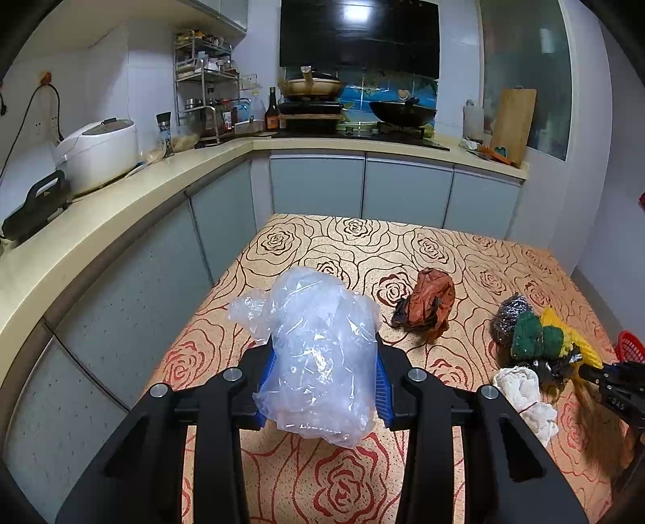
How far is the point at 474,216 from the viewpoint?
0.936 metres

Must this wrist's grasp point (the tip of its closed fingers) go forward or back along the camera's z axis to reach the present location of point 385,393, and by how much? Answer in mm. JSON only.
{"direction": "back", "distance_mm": 56}

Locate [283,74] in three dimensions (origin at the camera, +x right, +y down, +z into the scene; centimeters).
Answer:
(-21.8, -108.0, 106.5)

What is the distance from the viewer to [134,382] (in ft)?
1.058

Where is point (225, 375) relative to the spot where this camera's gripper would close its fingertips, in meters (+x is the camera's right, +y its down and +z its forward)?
(-0.032, 0.002, -0.056)

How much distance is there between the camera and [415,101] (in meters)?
0.755

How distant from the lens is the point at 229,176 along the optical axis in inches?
28.44

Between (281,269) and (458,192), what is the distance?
87.7cm

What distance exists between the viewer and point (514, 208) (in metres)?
0.878

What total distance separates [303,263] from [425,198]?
2.507 ft

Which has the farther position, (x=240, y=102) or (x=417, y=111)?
(x=240, y=102)

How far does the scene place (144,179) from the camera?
0.454 m

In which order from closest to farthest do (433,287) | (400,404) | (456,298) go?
1. (400,404)
2. (433,287)
3. (456,298)

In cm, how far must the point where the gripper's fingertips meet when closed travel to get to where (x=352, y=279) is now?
20.7

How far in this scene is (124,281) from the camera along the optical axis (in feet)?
1.059

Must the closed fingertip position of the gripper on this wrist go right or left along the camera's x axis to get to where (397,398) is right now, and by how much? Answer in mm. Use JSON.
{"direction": "right", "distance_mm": 24}

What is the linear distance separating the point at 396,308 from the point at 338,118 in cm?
87.8

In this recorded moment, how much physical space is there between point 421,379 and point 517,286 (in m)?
0.372

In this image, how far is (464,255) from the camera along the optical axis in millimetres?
387

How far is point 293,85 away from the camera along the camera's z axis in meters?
0.851

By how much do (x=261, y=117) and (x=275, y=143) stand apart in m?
0.511

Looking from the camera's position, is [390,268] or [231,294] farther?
[390,268]

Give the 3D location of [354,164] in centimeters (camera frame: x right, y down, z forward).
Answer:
(12.1, -38.8, 86.9)

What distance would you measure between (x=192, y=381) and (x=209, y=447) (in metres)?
0.194

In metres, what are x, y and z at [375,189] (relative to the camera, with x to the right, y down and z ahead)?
(0.207, -0.305, 0.920)

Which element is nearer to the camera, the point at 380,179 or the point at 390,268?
the point at 390,268

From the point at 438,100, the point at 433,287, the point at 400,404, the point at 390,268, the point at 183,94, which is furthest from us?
the point at 438,100
